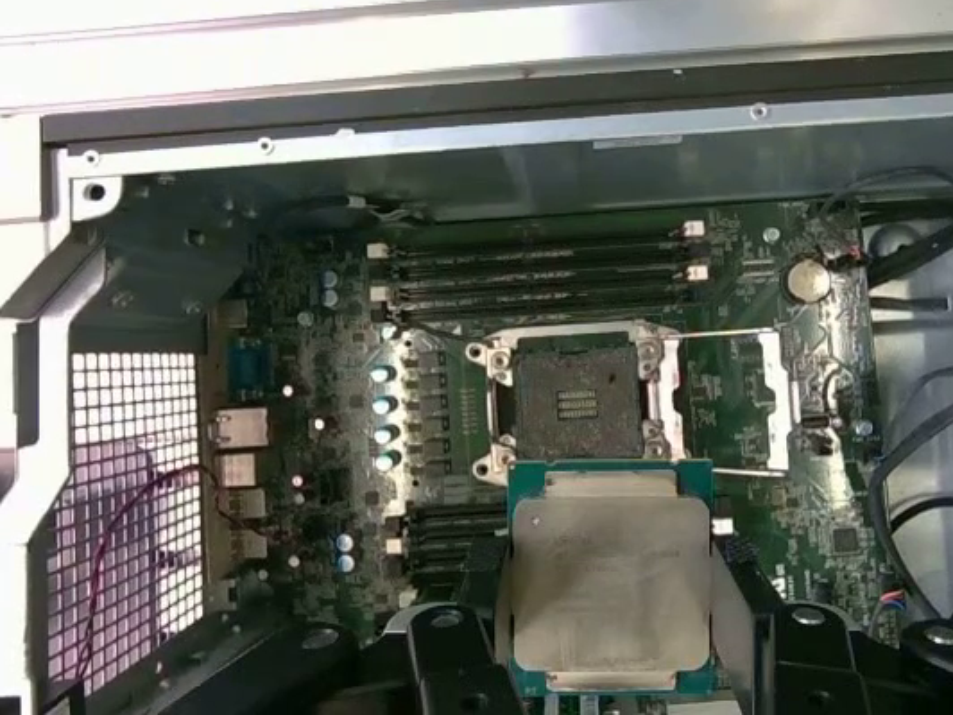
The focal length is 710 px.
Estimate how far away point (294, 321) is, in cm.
34.4
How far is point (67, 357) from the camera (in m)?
0.212
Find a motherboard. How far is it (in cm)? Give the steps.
Pixel: (412, 357)
Endpoints: (220, 433), (873, 409)
Span in pixels = sqrt((873 - 220)^2 + (433 - 409)^2) = 653 px
Physical span: about 29.9 cm
Distance = focal length * physical span / span in pixels = 710 * 29.9 / 653 = 32.5 cm
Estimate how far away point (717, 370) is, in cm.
33.8
